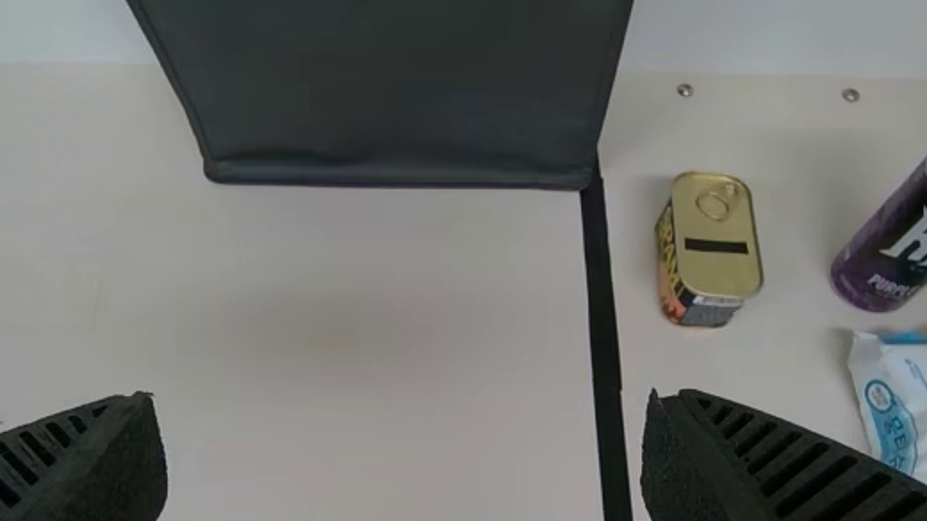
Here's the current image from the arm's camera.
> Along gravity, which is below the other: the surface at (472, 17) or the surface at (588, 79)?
surface at (588, 79)
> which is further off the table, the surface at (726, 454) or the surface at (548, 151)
surface at (726, 454)
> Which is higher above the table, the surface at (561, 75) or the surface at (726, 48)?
surface at (561, 75)
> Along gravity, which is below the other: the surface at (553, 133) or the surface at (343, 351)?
surface at (343, 351)
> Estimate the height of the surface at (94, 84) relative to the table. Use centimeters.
0.0
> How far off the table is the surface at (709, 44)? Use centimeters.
2.6
